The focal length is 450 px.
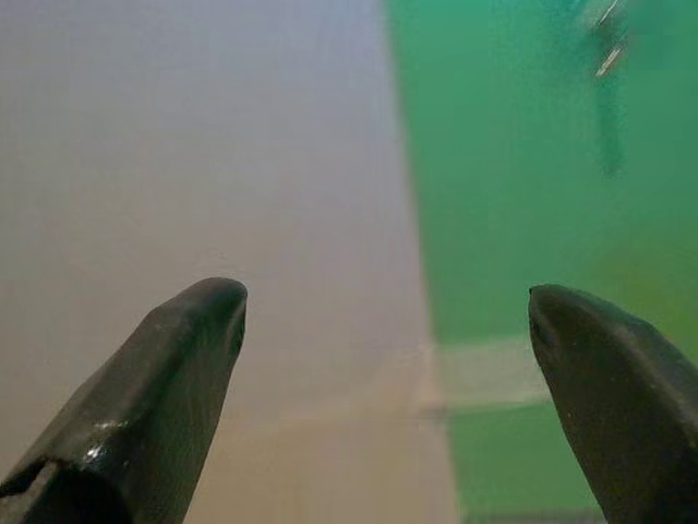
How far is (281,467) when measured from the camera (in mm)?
344

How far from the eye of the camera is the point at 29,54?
25.3 centimetres

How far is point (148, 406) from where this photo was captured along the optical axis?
0.197 ft

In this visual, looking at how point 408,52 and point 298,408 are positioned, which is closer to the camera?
point 408,52

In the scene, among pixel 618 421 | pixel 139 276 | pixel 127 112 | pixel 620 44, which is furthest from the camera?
pixel 139 276

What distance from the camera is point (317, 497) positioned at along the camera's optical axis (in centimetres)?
35.0

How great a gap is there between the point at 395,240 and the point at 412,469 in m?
0.18

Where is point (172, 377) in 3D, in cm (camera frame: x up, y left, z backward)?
(-1.7, 2.6, -6.4)

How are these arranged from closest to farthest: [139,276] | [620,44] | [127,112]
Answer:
[620,44] < [127,112] < [139,276]

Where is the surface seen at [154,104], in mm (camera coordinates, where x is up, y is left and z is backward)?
(90, 114, -254)

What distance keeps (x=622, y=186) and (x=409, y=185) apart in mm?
110

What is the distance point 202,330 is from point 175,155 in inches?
8.61

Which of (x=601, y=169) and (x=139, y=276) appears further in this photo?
(x=139, y=276)

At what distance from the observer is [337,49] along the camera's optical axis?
0.749 feet

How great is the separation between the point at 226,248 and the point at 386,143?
11.9 cm

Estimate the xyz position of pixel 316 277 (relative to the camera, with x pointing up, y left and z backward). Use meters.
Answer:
(-0.011, 0.022, -0.277)

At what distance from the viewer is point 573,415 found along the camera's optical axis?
8.4 cm

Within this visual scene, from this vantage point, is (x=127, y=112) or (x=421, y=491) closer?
(x=127, y=112)

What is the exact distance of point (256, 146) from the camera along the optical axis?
0.833 ft

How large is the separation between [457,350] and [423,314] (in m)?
0.03

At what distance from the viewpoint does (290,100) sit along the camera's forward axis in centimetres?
24.2

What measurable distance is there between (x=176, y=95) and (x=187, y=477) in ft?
0.76

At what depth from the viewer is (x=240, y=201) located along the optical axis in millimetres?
268
